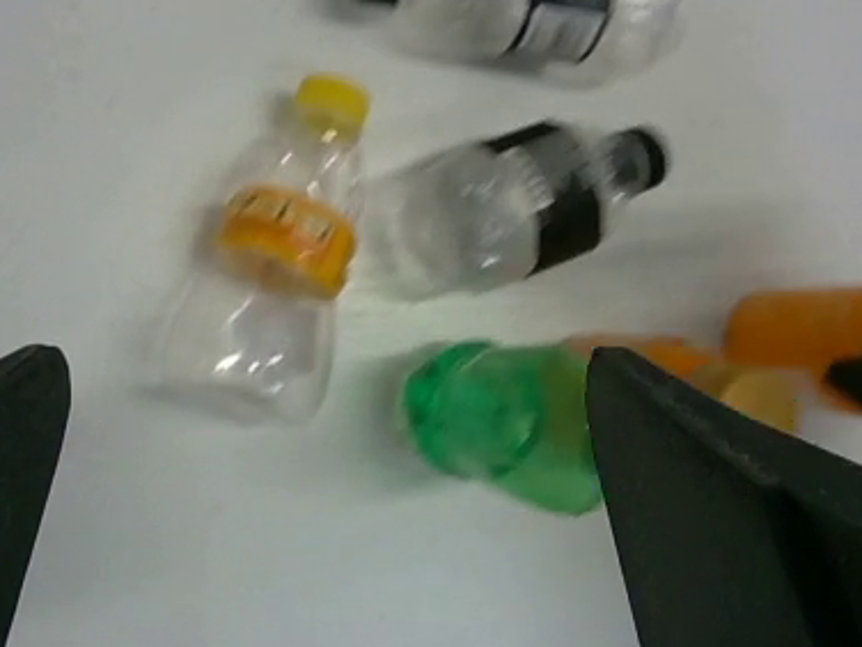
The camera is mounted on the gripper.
Q: Side offset from my fingertips to the orange bottle near [789, 329]?
A: 21.6 cm to the right
Q: Tell me which way, left or right, the TCP should go for the green bottle near [494, 414].
A: right
Q: How far forward must the end effector still travel before its fingertips draw level with the green bottle near [494, 414]?
A: 8.6 cm
Q: How long is a straight line from the fingertips to the yellow cap near [331, 99]?
A: 24.4 cm
Q: Range to the orange bottle near [789, 329]?
A: 43.5 cm
